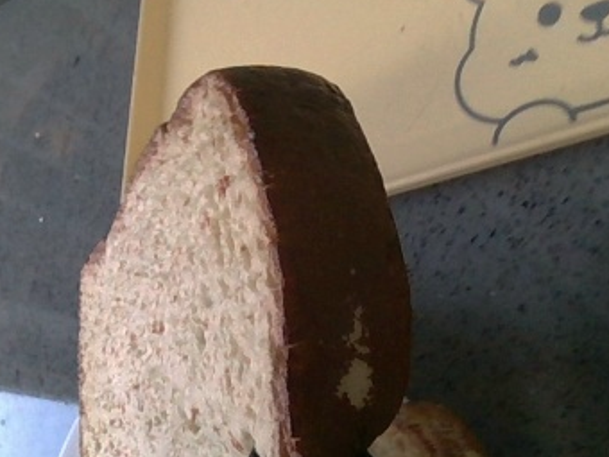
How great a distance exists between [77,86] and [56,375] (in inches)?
7.79

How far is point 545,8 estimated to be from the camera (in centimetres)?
27.0

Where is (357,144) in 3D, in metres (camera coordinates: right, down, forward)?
(0.007, -0.012, 0.105)

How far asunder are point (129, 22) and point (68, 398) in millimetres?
238

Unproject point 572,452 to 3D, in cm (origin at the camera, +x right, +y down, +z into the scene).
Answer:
(7.9, 6.6, 21.0)

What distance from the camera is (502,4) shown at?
0.927ft

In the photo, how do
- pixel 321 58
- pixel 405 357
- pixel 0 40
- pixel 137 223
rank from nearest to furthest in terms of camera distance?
pixel 405 357 < pixel 137 223 < pixel 321 58 < pixel 0 40

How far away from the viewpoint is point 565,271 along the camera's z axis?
0.761 feet

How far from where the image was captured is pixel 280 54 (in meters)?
0.352

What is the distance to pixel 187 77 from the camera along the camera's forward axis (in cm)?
39.4

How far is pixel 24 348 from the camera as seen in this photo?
0.415 meters

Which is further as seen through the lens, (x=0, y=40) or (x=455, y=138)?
(x=0, y=40)

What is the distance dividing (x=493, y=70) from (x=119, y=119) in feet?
0.782

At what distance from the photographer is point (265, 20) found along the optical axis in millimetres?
368

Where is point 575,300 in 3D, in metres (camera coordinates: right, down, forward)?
(0.084, 0.023, 0.227)

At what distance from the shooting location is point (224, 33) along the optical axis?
38.5 centimetres

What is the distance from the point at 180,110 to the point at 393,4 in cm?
21.1

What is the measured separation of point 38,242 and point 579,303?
0.335 metres

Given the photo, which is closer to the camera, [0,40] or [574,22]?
[574,22]

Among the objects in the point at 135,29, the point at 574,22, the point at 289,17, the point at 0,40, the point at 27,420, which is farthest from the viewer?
the point at 0,40

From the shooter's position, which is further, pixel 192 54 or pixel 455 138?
pixel 192 54

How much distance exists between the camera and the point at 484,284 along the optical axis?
0.812 ft

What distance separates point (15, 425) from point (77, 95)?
0.217m
